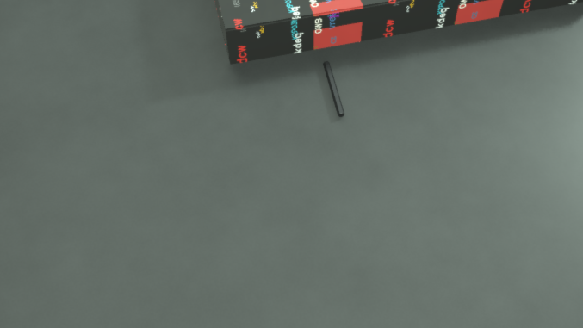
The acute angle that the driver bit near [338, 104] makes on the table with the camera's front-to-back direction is 8 degrees.
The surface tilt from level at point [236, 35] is 90 degrees.
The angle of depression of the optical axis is 54 degrees.
